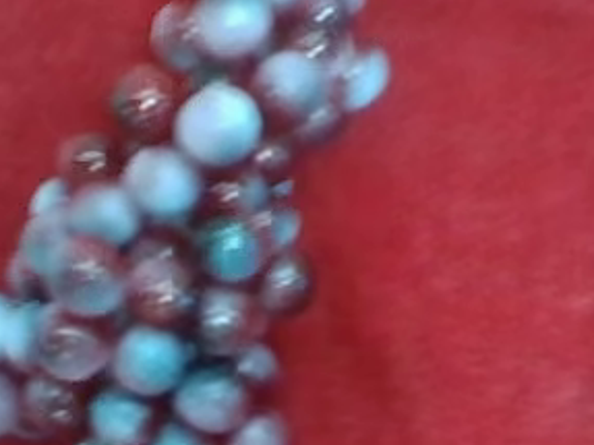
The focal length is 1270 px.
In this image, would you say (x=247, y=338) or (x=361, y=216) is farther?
(x=361, y=216)

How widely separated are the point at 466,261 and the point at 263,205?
0.059m

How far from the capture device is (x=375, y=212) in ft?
1.142

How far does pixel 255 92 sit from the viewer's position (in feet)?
1.018

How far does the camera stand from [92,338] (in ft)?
0.961

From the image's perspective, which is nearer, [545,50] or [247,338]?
[247,338]

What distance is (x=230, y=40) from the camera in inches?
12.18

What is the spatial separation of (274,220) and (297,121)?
2.6 centimetres

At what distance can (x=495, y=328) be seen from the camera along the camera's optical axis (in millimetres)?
331

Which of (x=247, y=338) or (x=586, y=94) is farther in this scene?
(x=586, y=94)

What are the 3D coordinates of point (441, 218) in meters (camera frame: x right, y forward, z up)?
(0.039, 0.343, 0.001)

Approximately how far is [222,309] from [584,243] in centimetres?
10.0

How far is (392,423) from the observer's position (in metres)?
0.330

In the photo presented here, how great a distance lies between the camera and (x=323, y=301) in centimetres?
34.3

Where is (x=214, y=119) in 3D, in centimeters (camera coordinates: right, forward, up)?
(-1.9, 29.6, 2.4)

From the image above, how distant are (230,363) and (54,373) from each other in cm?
4.4

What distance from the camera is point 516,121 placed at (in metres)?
0.347

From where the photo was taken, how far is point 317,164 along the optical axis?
35.6 cm

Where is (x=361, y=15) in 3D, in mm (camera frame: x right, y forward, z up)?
(18, 367, 59)

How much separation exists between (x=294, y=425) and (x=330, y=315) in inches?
1.22
